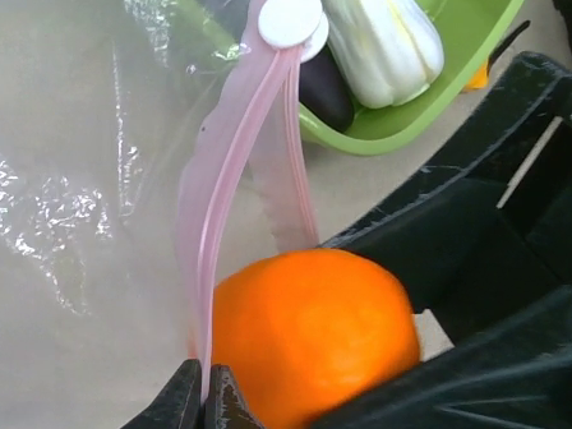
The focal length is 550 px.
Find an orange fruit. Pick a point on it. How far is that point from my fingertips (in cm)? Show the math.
Where the fingertips would meet: at (208, 372), depth ~ 14.8 cm
Orange fruit: at (313, 309), depth ~ 15.8 cm
Ahead = object depth - fingertip depth = 15.8 - 14.8 = 1.0 cm
Right of the fingertips ~ 3.0 cm
Down from the fingertips ~ -1.6 cm
Total distance = sqrt(ahead**2 + right**2 + down**2) = sqrt(1.0**2 + 3.0**2 + (-1.6)**2) = 3.5 cm
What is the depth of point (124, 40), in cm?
32.2
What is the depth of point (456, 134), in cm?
18.5
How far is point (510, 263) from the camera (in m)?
0.187
